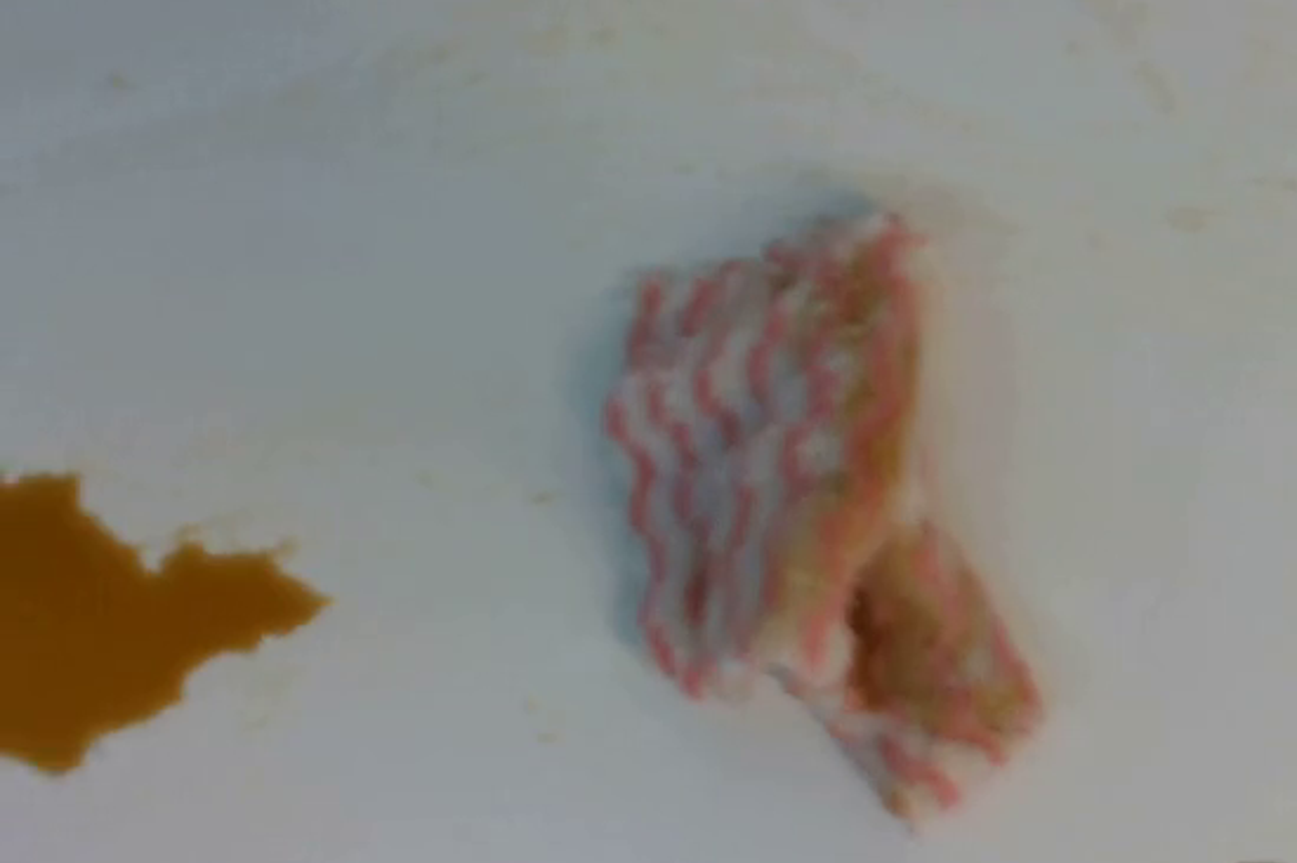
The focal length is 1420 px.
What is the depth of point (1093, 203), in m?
0.319
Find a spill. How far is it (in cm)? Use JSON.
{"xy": [107, 616], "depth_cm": 36.1}
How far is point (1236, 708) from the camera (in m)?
0.300
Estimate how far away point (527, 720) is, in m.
0.333
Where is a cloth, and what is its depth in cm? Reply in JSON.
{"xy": [802, 498], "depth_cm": 30.2}
